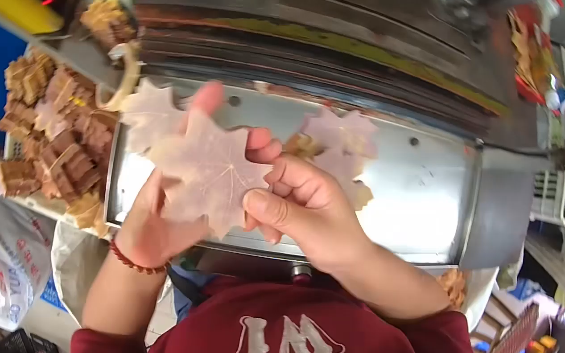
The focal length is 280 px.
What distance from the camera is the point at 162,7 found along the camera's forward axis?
20.5 cm

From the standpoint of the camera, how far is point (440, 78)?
0.851ft

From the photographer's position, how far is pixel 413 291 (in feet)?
0.79

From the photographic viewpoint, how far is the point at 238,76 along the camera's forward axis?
0.29 metres

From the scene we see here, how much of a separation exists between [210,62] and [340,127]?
6.68 inches

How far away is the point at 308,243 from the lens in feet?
0.62

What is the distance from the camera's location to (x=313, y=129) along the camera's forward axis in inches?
12.87

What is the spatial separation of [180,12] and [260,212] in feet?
0.66

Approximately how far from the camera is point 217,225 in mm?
187

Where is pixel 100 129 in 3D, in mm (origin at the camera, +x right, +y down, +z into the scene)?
(-266, -66, 335)

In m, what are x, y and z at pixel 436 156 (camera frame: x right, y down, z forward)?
(0.227, -0.026, 0.359)

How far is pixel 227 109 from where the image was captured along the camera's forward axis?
315mm

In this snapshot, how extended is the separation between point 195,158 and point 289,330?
0.555 ft

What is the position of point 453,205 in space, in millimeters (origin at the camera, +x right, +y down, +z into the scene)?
(272, 48, 373)

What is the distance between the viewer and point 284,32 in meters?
0.24
